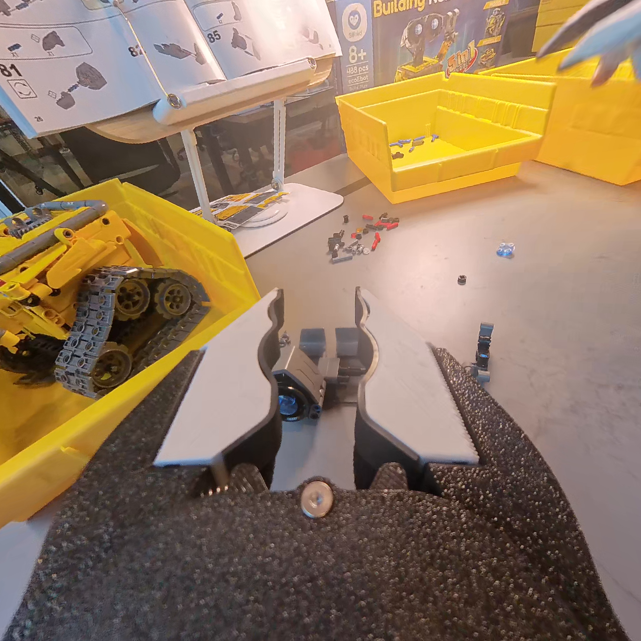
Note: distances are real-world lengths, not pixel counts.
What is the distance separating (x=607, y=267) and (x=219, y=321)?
33.9 centimetres

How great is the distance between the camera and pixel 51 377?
256mm

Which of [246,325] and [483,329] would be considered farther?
[483,329]

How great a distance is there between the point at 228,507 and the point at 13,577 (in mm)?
220

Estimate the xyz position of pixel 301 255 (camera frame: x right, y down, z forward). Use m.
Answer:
(-0.023, -0.082, 0.352)

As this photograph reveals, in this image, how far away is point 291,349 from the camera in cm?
18.6

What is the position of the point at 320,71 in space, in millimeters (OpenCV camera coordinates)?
(0, -332, 375)

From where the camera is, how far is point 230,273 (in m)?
0.220

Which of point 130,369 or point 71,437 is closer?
point 71,437

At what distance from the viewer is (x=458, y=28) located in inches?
19.73

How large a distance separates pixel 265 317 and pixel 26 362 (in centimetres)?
29.2

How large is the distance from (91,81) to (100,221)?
0.121 metres

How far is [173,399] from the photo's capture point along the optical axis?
0.077 m

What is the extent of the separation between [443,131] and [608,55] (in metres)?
0.343

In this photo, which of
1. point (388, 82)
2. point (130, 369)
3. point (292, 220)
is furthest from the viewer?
point (388, 82)

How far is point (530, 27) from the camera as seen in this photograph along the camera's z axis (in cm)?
73.4

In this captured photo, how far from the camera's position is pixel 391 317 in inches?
4.36

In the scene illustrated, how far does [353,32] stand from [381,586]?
0.693 meters

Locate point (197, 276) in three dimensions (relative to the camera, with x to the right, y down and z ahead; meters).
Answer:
(-0.125, -0.045, 0.290)

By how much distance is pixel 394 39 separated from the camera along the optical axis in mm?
496

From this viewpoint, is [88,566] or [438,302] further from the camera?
[438,302]

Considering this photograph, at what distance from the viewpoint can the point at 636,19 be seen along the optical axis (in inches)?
7.51

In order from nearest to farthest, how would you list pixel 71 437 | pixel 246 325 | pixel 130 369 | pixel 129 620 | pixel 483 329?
pixel 129 620
pixel 246 325
pixel 71 437
pixel 483 329
pixel 130 369
